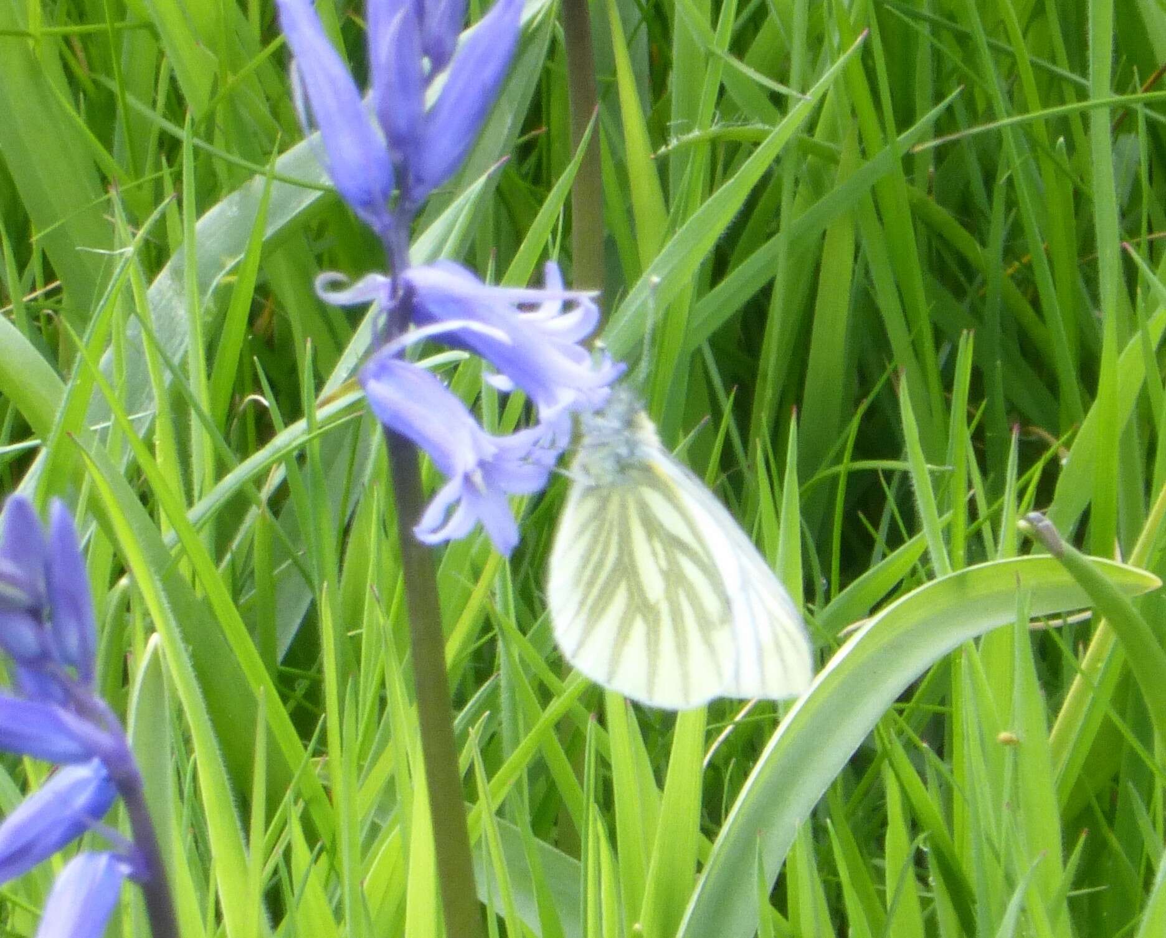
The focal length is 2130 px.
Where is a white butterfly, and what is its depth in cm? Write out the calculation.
Position in the image: (664, 579)
Edges: (582, 423), (740, 696)
Size in pixels = √((740 - 582)² + (696 - 423)²) = 315 px
Actual size ≈ 2.3 cm
Depth = focal length × actual size / size in pixels = 2130 × 2.3 / 315 = 15.6 cm
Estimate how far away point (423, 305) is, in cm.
11.9
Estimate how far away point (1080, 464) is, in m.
0.18
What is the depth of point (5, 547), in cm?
10.5
